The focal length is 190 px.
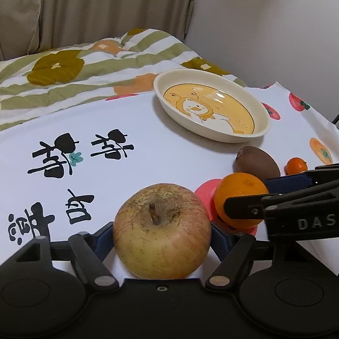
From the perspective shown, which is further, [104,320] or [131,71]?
[131,71]

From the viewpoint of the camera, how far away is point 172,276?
0.104 metres

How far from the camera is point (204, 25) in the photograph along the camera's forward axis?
41.57 inches

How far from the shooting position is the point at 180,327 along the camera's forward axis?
39 mm

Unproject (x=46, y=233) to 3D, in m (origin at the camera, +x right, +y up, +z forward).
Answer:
(-0.113, -0.058, 0.146)

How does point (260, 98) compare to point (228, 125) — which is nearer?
point (228, 125)

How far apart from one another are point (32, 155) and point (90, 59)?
2.158 ft

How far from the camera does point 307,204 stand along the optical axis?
0.078 meters

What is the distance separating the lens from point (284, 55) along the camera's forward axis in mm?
738

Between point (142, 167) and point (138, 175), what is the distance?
1.2 cm

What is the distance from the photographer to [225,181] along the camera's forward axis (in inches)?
7.21

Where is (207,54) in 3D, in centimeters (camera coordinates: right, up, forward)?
(26.6, 80.9, 116.7)

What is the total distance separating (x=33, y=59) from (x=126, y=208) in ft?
3.260

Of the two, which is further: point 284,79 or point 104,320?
point 284,79

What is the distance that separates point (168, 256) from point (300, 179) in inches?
5.83

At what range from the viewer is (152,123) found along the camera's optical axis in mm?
267

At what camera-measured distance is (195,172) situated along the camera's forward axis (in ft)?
0.747
